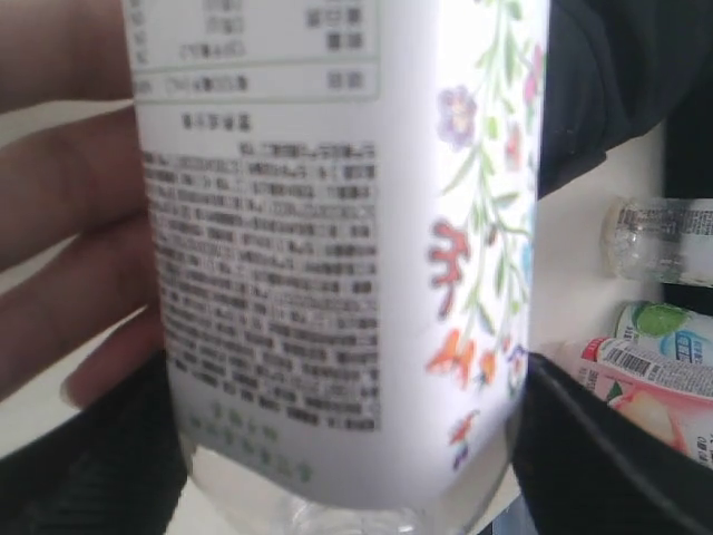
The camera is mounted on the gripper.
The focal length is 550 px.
Prompt: Which is closer to the camera if you compare point [552, 212] and point [573, 38]?
Response: point [573, 38]

Prompt: Which is closer to the camera if you compare point [520, 465] and point [126, 439]?
Response: point [126, 439]

Prompt: distance camera point [701, 467]
Measure in inches. Leave out the unit.
Response: 3.0

